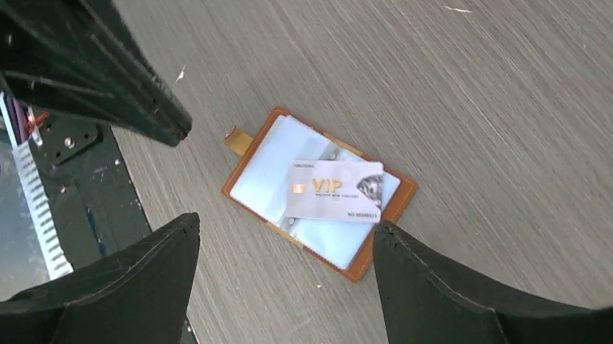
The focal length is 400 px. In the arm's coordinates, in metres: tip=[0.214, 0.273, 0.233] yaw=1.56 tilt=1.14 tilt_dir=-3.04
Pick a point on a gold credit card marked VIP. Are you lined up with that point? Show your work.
Gold credit card marked VIP: pixel (331, 191)
Going straight down, the gripper lands at: (343, 254)
Offset right in the image ≈ -0.009 m
Offset up in the image ≈ 0.056 m
Image right, in the arm's axes = (cos(yaw), sin(yaw)) = (cos(1.56), sin(1.56)) = (0.011, 1.000)
Image up, in the arm's axes = (-sin(yaw), cos(yaw)) = (-1.000, 0.011)
Move = offset right × image right + offset up × image up = -0.009 × (0.011, 1.000) + 0.056 × (-1.000, 0.011) = (-0.056, -0.008) m
Target = tip + move = (0.214, 0.273) + (-0.056, -0.008) = (0.158, 0.265) m
Distance to move = √((-0.056)² + (-0.008)²) = 0.057 m
Lined up (within 0.02 m)? 0.057 ≥ 0.02, so no
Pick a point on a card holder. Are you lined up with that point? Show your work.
Card holder: pixel (257, 186)
Going straight down, the gripper lands at: (343, 254)
Offset right in the image ≈ -0.081 m
Offset up in the image ≈ 0.064 m
Image right, in the arm's axes = (cos(yaw), sin(yaw)) = (cos(1.56), sin(1.56)) = (0.011, 1.000)
Image up, in the arm's axes = (-sin(yaw), cos(yaw)) = (-1.000, 0.011)
Move = offset right × image right + offset up × image up = -0.081 × (0.011, 1.000) + 0.064 × (-1.000, 0.011) = (-0.065, -0.080) m
Target = tip + move = (0.214, 0.273) + (-0.065, -0.080) = (0.149, 0.193) m
Distance to move = √((-0.065)² + (-0.080)²) = 0.103 m
Lined up (within 0.02 m)? 0.103 ≥ 0.02, so no
